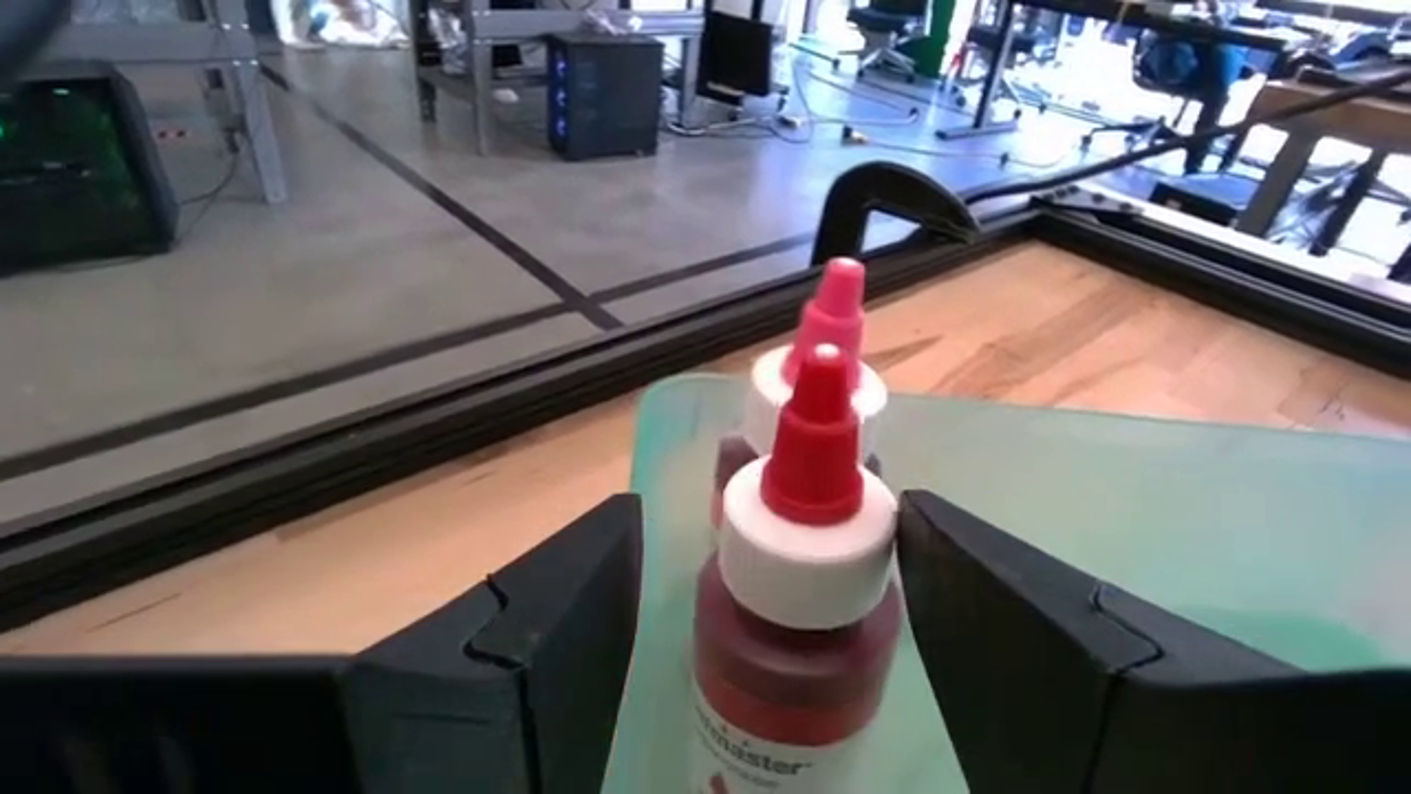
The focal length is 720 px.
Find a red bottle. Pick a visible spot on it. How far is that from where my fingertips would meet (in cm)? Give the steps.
Where the fingertips would meet: pixel (776, 528), depth ~ 11.0 cm
Red bottle: pixel (796, 587), depth ~ 10.3 cm
Forward = object depth - fingertip depth = 10.3 - 11.0 = -0.7 cm
Right of the fingertips ~ 0.2 cm
Down from the fingertips ~ 0.8 cm
Distance = sqrt(forward**2 + right**2 + down**2) = sqrt((-0.7)**2 + 0.2**2 + 0.8**2) = 1.1 cm
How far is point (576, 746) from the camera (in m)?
0.073
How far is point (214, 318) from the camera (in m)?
1.808
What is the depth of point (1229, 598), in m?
0.231
